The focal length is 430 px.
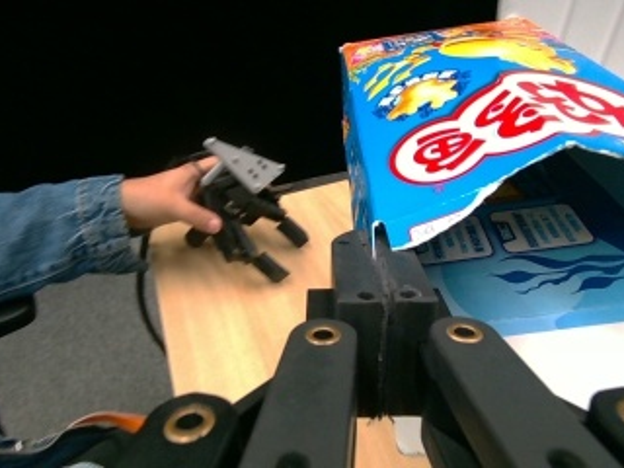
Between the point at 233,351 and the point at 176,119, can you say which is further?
the point at 176,119

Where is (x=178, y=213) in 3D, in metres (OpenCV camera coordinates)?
(-0.140, -0.022, 0.451)

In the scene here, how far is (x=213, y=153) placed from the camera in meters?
0.431

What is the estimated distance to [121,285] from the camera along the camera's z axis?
1.396 m

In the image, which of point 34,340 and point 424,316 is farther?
point 34,340

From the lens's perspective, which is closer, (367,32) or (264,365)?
(264,365)

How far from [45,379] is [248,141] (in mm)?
933

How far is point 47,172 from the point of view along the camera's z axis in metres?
1.300

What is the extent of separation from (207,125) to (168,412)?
1460 millimetres

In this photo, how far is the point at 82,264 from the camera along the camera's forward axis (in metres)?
0.450

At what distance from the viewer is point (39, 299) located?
53.76 inches

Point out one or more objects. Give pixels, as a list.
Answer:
- box (504,125)

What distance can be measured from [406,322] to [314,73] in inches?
58.99

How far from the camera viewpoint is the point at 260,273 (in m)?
0.508

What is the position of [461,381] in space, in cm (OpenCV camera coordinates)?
(2.1, 2.1, 5.9)

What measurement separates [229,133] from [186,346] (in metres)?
1.149

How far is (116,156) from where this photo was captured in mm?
1359

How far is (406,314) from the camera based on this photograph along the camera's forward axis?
76 millimetres
